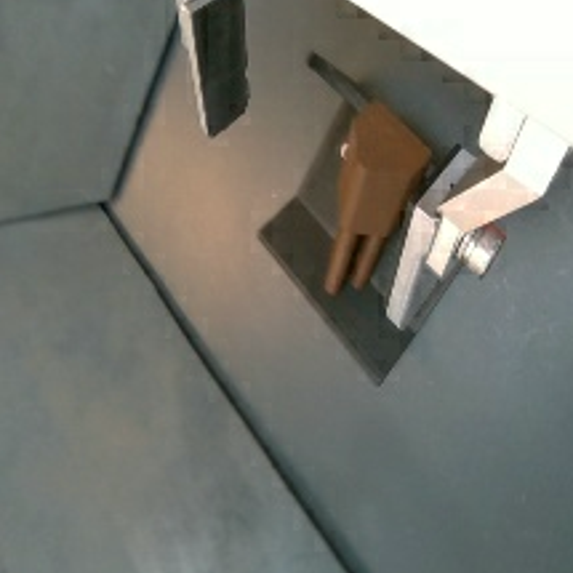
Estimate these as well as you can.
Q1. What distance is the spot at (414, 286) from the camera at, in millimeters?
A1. 119 mm

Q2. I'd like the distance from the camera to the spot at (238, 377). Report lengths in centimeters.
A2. 37.8 cm

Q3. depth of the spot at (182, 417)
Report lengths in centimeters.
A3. 36.7 cm

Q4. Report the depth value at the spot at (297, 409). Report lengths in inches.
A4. 13.8 in

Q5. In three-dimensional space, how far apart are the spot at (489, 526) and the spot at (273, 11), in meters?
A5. 0.326 m

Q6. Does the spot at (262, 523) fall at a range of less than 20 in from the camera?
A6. yes

